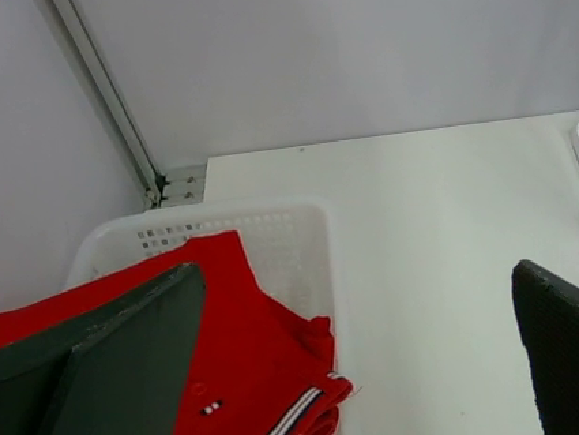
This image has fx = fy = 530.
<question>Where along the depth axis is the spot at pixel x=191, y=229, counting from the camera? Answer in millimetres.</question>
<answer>567 mm.</answer>
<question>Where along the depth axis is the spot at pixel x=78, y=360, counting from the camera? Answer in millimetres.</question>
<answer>90 mm.</answer>
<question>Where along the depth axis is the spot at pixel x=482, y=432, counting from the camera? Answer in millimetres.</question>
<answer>460 mm.</answer>
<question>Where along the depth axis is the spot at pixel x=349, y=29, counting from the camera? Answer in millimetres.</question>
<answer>619 mm.</answer>
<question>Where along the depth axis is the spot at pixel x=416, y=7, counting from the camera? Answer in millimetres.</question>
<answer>598 mm.</answer>
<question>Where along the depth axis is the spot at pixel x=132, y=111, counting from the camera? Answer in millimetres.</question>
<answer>706 mm.</answer>
